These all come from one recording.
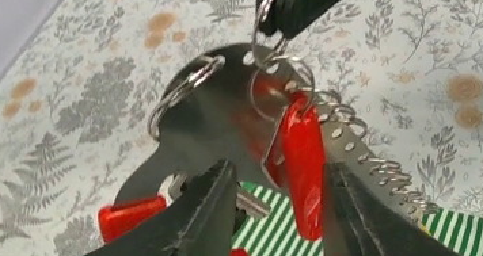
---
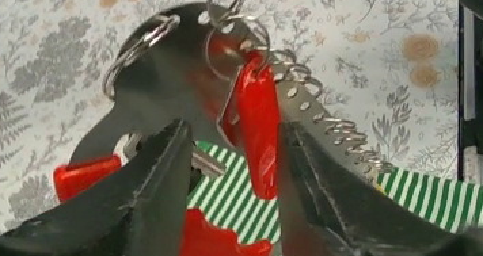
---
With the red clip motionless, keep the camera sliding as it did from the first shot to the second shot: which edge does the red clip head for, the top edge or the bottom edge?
The top edge

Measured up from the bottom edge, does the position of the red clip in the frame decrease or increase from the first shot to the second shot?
Increase

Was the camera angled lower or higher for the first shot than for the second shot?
Higher

